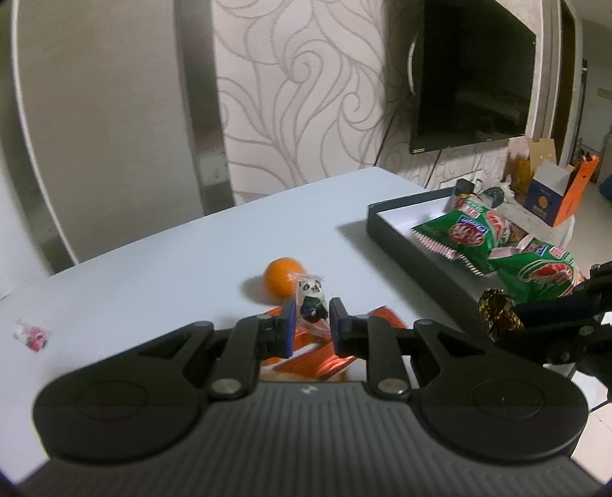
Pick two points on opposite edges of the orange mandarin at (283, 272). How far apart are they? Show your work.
Actual size ≈ 4.0 cm
Edge pixels: (271, 296), (292, 258)
Size in pixels = √((292 - 271)² + (296 - 258)²) = 43 px
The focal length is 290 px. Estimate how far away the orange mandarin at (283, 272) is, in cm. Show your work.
Depth = focal length × actual size / size in pixels = 290 × 4.0 / 43 = 27.0 cm
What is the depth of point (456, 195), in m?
0.404
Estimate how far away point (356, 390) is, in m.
0.060
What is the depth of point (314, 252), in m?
0.346
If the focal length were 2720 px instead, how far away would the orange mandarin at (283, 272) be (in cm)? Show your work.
Depth = focal length × actual size / size in pixels = 2720 × 4.0 / 43 = 253.0 cm
